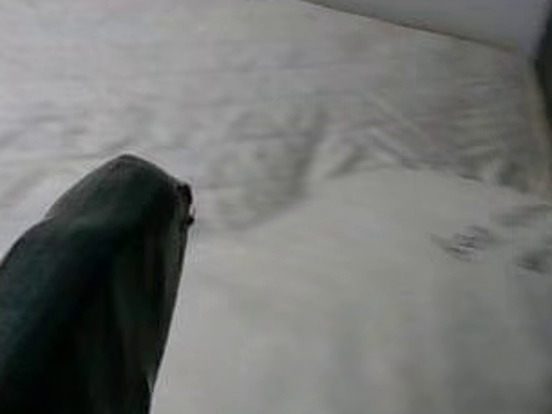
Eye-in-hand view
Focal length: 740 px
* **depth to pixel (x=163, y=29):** 1.099 meters.
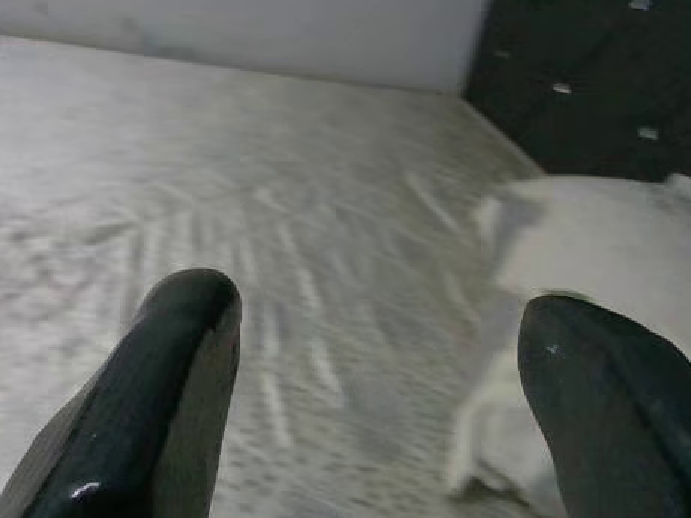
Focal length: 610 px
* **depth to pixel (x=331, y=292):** 0.727 meters.
